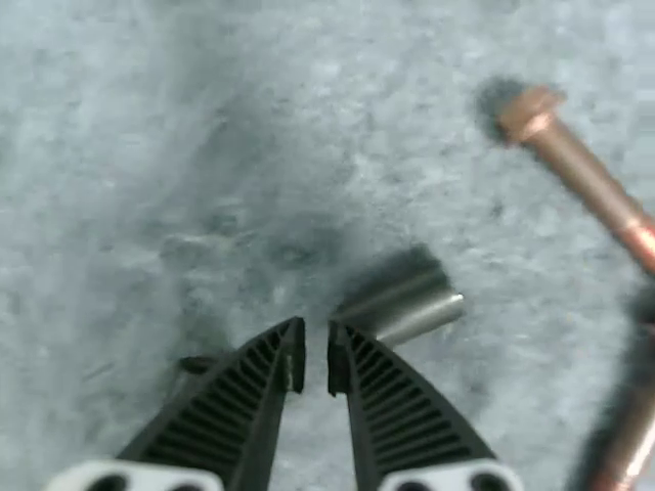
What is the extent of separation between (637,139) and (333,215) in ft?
0.290

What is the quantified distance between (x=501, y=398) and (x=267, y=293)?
7.7cm

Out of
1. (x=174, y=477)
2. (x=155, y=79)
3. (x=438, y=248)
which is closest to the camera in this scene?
(x=174, y=477)

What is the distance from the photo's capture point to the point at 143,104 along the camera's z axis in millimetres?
160

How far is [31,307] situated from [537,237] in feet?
0.568

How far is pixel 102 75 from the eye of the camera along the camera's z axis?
0.539 ft

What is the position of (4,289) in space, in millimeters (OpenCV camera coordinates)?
(-123, 16, 170)

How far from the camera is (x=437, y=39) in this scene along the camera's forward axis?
141 mm

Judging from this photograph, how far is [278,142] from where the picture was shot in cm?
15.0

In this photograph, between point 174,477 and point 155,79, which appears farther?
point 155,79

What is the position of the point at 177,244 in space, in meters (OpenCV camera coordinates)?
(-0.054, 0.000, 0.156)

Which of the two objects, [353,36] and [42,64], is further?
[42,64]

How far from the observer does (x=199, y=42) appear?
0.157 meters

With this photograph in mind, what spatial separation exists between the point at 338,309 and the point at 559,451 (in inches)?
2.90

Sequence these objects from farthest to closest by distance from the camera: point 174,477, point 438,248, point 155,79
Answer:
point 155,79 → point 438,248 → point 174,477

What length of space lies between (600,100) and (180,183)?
13.1cm

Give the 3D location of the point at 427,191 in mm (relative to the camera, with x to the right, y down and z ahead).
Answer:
(27, -16, 140)

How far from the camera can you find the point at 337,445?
142 mm

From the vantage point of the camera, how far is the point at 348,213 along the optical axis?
144mm

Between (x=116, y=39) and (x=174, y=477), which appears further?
(x=116, y=39)

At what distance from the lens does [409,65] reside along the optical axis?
142mm

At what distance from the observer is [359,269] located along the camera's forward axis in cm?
14.3

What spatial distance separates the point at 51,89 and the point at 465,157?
0.149m
